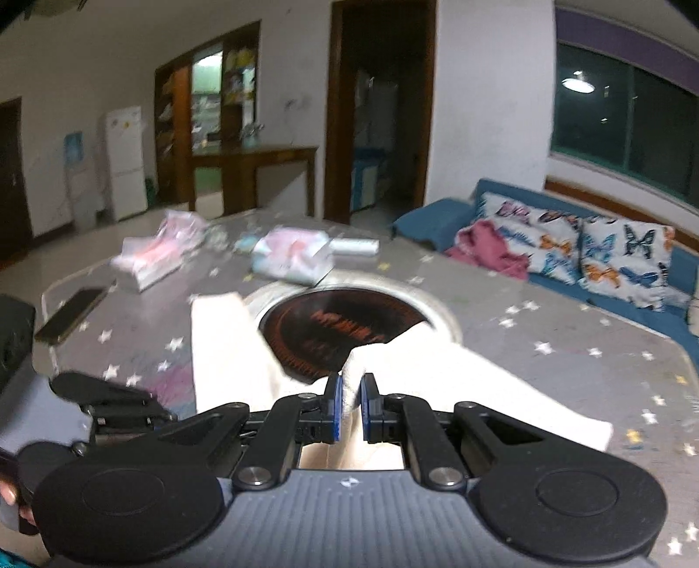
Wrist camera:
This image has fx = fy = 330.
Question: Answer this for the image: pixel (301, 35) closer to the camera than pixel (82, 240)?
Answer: Yes

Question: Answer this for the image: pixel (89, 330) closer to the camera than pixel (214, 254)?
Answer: Yes

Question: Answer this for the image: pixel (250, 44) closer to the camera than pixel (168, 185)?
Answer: Yes

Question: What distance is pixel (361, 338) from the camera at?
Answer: Approximately 0.41m

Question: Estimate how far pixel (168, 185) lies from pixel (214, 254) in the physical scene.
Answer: Approximately 3.99m

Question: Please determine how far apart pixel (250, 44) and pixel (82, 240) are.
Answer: Approximately 2.95m

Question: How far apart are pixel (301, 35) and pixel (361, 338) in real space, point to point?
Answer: Approximately 2.80m

